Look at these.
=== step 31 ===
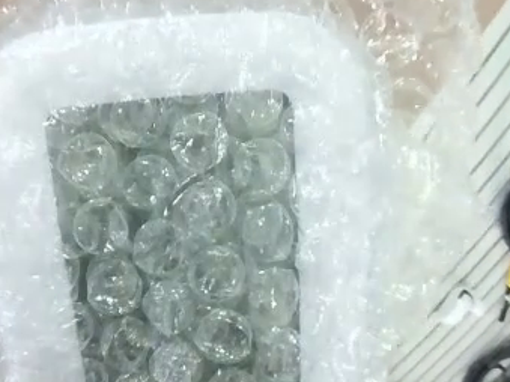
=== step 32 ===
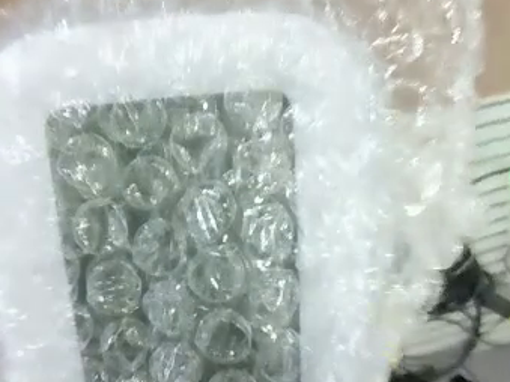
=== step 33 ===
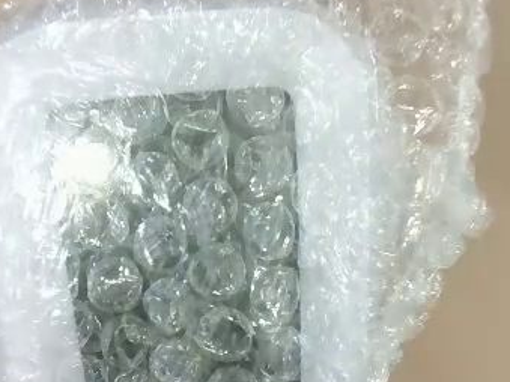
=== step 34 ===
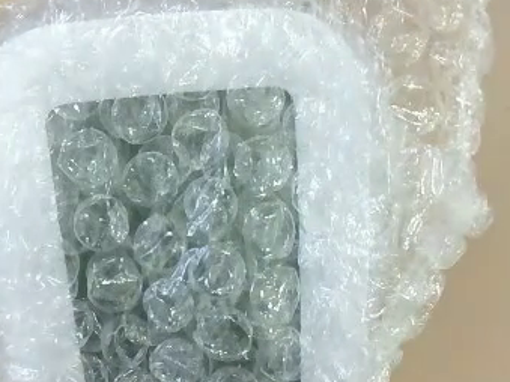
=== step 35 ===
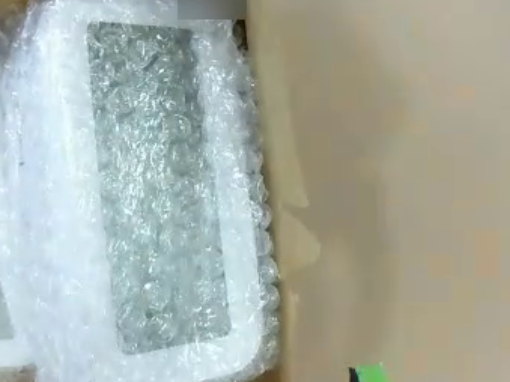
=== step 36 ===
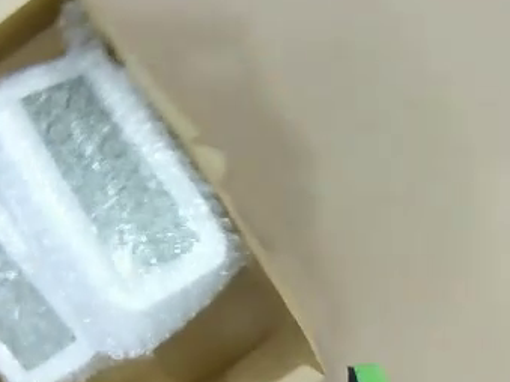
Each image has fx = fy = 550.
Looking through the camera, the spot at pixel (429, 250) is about 34.5 cm away.
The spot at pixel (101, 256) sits 23.5 cm from the camera.
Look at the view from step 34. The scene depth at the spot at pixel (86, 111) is 7.9 cm.
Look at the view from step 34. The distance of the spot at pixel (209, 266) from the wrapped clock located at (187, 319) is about 1.0 cm.
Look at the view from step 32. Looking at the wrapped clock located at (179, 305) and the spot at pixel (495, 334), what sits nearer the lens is the wrapped clock located at (179, 305).
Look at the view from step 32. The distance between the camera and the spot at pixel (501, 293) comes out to 90.8 cm.
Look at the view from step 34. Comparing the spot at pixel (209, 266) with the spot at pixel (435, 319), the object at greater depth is the spot at pixel (435, 319).
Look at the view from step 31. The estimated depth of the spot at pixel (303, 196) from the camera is 8.5 cm.
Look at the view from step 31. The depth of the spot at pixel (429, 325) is 79.9 cm.
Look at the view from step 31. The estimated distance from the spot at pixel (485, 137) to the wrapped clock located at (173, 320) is 67.3 cm.
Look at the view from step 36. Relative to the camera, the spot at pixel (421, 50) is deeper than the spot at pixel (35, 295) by 4.8 cm.
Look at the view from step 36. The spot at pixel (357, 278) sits 34.5 cm from the camera.
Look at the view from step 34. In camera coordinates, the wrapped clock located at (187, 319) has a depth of 8.7 cm.
